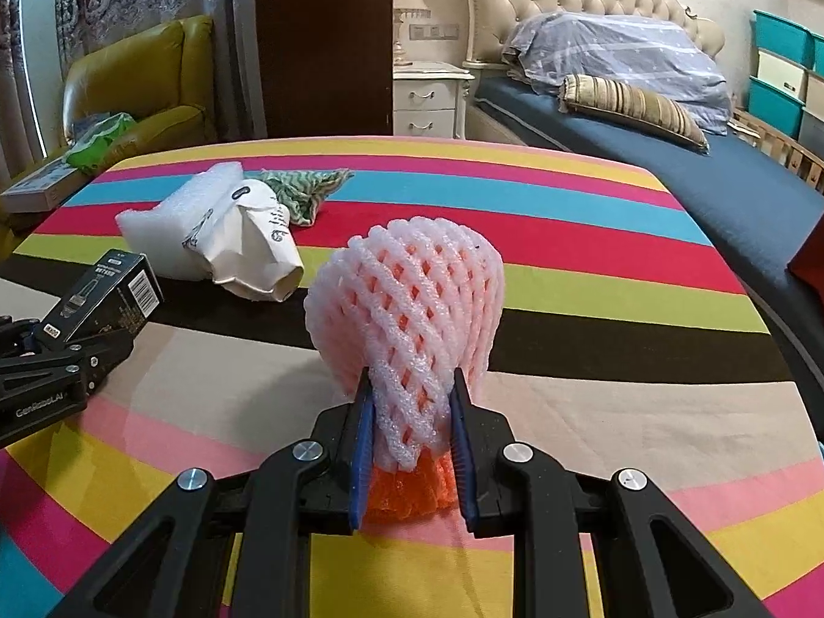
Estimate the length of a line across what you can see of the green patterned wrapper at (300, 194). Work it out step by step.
True span ≈ 4.1 cm
Edge pixels: (300, 170), (301, 227)
Apparent span = √((301 - 300)² + (227 - 170)²) = 57 px
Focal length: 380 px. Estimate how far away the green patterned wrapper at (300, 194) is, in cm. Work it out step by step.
Depth = focal length · true span / apparent span = 380 · 4.1 / 57 = 27.3 cm
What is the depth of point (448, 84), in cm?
147.4
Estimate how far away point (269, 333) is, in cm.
19.1
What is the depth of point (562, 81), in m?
1.245
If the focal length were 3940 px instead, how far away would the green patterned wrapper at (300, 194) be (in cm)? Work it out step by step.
Depth = focal length · true span / apparent span = 3940 · 4.1 / 57 = 283.4 cm
